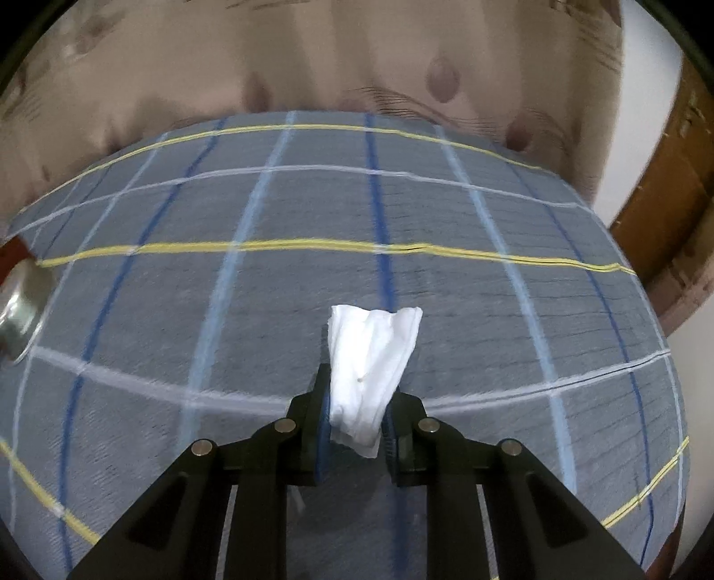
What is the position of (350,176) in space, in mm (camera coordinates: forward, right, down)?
(242, -6, -119)

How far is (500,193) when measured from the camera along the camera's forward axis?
0.259m

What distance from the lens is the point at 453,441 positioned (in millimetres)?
70

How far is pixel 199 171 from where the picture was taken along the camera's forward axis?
24.5 cm

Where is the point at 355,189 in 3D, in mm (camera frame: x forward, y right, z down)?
(231, 0, -100)

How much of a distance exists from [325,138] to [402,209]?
15.5cm

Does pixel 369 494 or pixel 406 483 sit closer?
pixel 406 483

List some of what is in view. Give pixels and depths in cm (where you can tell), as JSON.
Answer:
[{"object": "folded white tissue", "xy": [371, 357], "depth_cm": 10.9}, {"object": "wooden door", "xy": [670, 196]}]

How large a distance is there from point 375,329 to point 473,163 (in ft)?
0.964

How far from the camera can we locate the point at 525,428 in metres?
0.120

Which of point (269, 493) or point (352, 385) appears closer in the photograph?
point (269, 493)

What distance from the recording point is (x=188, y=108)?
0.281 meters

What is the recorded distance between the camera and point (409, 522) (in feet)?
0.305

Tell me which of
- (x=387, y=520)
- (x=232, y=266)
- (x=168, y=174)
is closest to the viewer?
(x=387, y=520)

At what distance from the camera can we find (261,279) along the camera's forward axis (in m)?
0.167

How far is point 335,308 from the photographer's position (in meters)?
0.129

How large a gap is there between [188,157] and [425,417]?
37.1 cm

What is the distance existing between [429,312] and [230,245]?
5.75 inches
